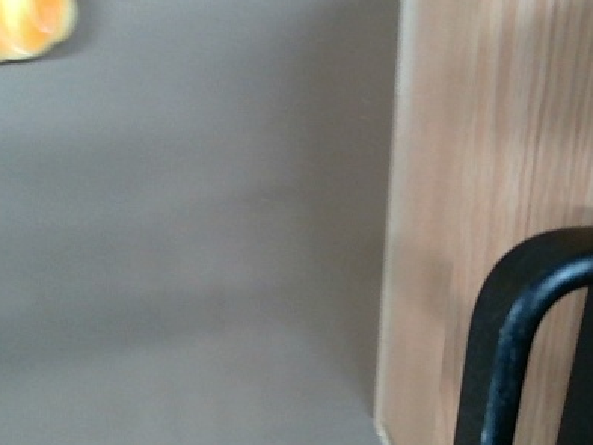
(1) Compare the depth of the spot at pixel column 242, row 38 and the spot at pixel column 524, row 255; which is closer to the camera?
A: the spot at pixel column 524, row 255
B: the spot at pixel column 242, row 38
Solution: A: the spot at pixel column 524, row 255
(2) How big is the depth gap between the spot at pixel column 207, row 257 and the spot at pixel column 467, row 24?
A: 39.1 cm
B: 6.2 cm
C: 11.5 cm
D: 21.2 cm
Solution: C: 11.5 cm
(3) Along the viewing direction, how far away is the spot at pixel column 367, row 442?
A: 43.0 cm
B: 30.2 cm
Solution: A: 43.0 cm
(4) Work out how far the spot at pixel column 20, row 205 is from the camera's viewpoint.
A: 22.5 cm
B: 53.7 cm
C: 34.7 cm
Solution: C: 34.7 cm
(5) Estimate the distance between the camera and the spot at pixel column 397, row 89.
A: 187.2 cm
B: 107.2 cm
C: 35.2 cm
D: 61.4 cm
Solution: C: 35.2 cm
